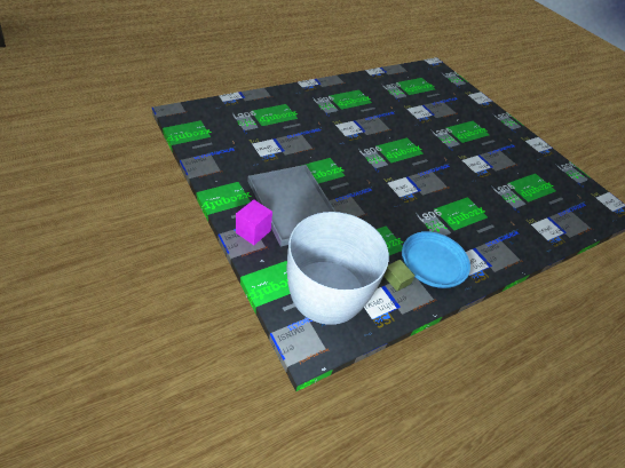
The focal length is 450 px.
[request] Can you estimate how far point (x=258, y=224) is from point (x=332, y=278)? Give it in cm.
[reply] 20.2 centimetres
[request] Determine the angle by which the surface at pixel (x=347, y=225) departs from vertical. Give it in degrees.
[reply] 1°
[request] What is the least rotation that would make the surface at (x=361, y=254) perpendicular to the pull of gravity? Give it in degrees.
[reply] 83°
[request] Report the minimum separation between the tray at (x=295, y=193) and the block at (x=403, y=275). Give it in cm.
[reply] 15.1 centimetres
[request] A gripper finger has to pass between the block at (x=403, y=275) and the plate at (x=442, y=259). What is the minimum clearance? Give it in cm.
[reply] 0.9 centimetres
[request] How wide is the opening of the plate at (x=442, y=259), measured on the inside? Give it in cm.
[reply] 15.2 centimetres
